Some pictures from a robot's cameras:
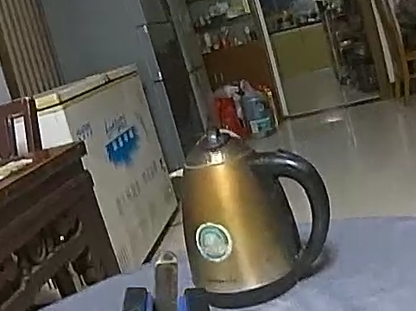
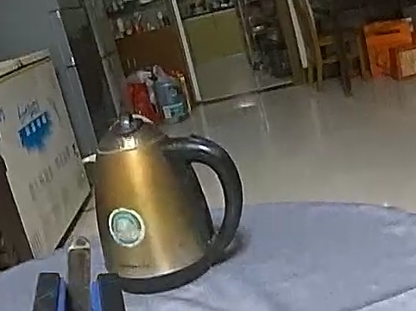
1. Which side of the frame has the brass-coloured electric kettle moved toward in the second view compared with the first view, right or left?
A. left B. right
A
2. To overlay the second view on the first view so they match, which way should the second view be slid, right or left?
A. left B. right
B
